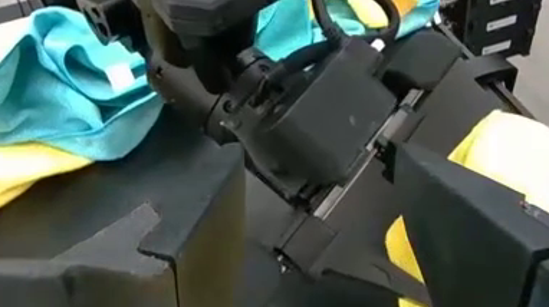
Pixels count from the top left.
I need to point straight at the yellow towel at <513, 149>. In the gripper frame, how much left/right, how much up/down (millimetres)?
right by 114 millimeters; down by 60 millimeters
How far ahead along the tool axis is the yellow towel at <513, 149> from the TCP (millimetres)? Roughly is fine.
129 millimeters
